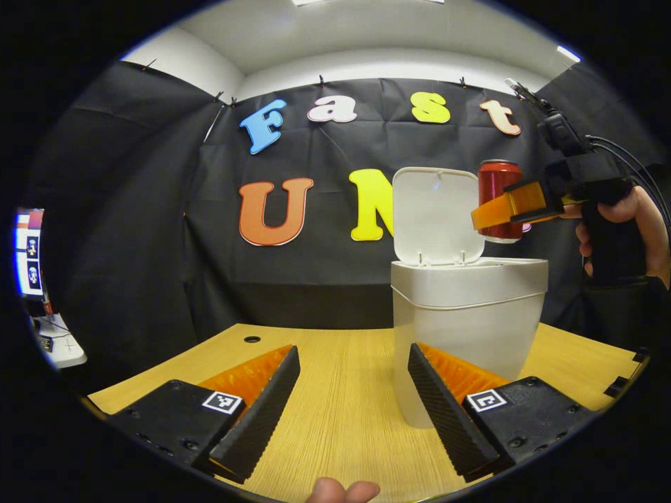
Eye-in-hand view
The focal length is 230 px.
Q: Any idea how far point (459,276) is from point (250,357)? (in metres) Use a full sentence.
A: A string stretched from point (459,276) to point (250,357) would measure 0.488 meters.
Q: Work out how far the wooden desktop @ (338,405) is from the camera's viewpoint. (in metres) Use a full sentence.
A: The wooden desktop @ (338,405) lies at roughly 0.280 meters from the camera.
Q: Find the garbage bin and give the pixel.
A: (467,314)
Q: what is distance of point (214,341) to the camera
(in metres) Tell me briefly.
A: The depth at point (214,341) is 0.510 meters.
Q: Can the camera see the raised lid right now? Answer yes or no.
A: yes
